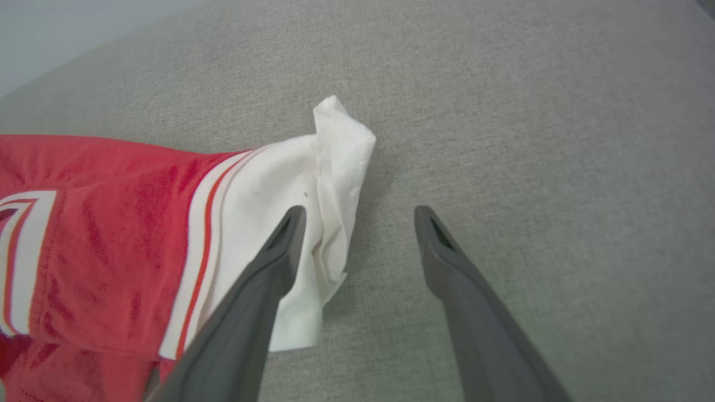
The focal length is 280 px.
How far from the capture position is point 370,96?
0.184 meters

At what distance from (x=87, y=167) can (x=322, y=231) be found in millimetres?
192

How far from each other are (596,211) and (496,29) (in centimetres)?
13.6

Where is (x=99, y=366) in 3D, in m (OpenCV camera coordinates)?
(-0.149, 0.099, 0.150)

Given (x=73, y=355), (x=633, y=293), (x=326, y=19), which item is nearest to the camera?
(x=633, y=293)

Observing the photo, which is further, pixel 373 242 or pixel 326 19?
pixel 326 19

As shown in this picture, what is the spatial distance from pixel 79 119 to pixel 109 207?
0.566 ft

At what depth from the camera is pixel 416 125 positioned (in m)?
0.170

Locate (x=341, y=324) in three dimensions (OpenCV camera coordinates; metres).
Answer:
(-0.007, 0.067, 0.143)

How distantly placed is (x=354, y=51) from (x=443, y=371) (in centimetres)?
21.1

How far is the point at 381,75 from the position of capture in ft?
0.622

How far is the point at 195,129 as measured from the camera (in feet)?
0.681

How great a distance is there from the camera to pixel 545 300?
127mm

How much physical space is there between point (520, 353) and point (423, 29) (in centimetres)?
21.2

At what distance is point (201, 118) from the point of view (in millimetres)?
211

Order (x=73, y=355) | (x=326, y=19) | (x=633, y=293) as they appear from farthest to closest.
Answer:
(x=326, y=19)
(x=73, y=355)
(x=633, y=293)

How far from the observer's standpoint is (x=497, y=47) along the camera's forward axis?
181 mm

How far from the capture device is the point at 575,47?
0.558ft

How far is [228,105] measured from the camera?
209 mm

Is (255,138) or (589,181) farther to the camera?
(255,138)

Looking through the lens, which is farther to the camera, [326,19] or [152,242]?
[326,19]

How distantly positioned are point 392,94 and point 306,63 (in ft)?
0.247

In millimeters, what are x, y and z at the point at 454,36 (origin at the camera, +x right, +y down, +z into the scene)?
(70, -114, 191)
